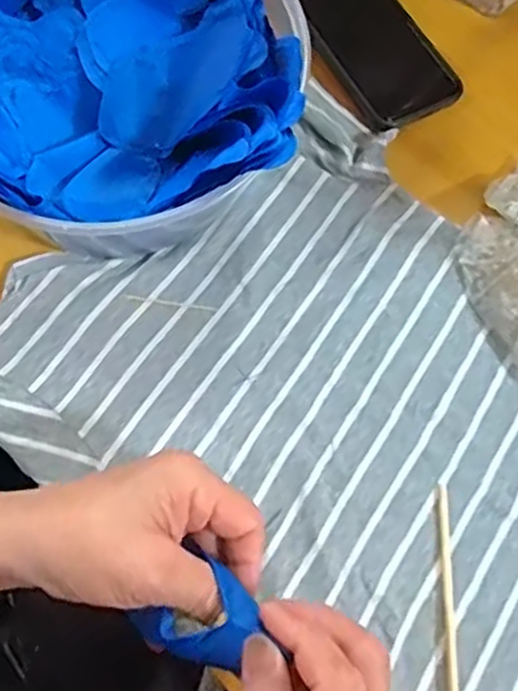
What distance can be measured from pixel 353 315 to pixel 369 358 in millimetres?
28

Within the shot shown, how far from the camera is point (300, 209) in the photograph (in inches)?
18.26

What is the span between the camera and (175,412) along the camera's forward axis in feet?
1.39

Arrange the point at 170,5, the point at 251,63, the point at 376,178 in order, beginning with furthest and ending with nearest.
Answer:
the point at 376,178 → the point at 170,5 → the point at 251,63

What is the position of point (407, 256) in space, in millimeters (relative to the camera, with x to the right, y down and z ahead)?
(95, -60, 466)

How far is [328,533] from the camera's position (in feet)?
1.37

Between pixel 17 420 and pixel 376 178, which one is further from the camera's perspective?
pixel 376 178

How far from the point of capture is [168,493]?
33.1 centimetres

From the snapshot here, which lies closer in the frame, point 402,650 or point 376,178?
point 402,650

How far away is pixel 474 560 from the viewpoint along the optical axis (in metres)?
0.43

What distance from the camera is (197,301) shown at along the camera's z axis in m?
0.44

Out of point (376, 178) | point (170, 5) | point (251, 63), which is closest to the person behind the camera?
point (251, 63)

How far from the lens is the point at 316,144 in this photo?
18.58 inches

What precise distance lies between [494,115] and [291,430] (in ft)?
0.90

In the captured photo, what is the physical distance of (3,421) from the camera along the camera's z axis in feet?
1.34

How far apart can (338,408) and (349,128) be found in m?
0.19

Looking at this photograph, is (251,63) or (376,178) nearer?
(251,63)

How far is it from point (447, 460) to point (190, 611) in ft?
0.59

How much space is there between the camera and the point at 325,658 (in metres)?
0.31

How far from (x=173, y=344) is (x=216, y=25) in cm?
20.0

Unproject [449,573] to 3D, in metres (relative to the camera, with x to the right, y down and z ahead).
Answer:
(0.100, 0.118, 0.426)

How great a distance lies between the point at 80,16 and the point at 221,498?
30.5 cm

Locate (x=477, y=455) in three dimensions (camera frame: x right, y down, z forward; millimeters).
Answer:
(123, 59, 443)
